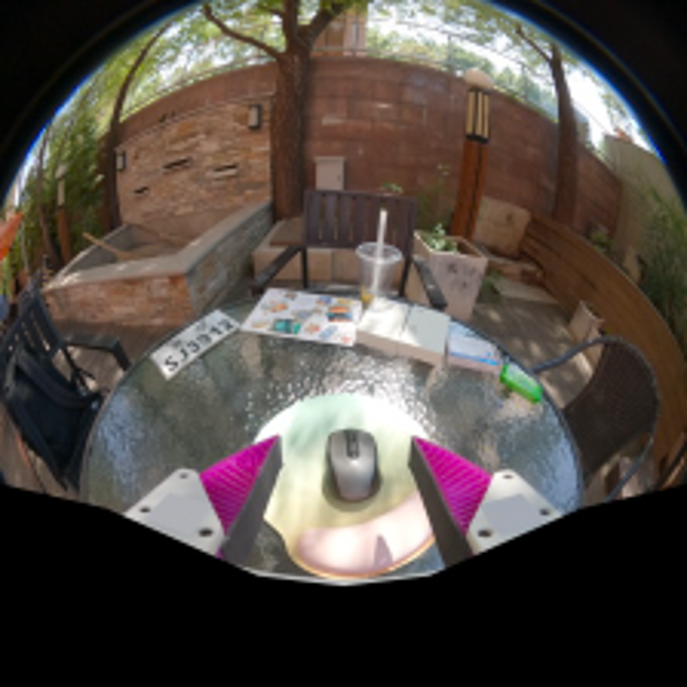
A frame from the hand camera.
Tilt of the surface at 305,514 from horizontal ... 1 degree
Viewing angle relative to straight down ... 49 degrees
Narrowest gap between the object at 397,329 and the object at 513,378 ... 10.7 cm
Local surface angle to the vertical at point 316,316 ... 89 degrees
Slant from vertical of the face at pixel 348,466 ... 88 degrees
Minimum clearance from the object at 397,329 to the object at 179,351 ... 22.3 cm
